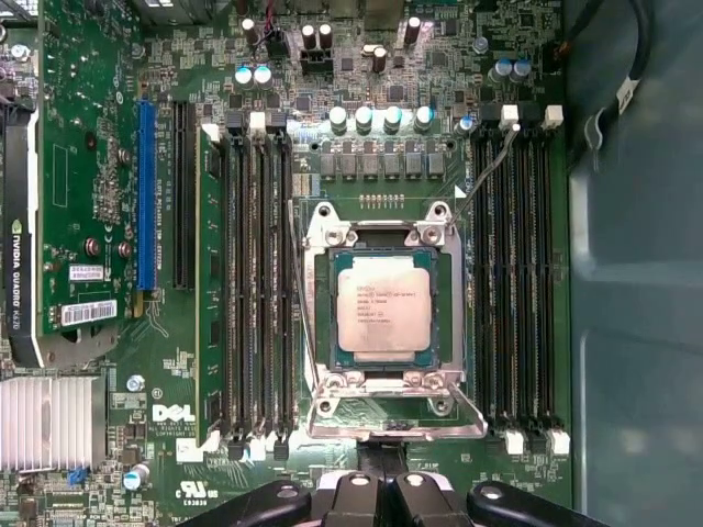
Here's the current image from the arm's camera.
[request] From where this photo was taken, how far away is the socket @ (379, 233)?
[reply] About 21.1 cm.
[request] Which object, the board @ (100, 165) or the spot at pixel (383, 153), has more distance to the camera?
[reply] The spot at pixel (383, 153) is the farther one.
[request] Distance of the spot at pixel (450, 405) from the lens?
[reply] The depth is 20.9 cm.
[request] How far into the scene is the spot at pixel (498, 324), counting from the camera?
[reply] I'd estimate 20.9 cm.
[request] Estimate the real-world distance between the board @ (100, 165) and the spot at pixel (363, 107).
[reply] It comes to 11.7 cm.
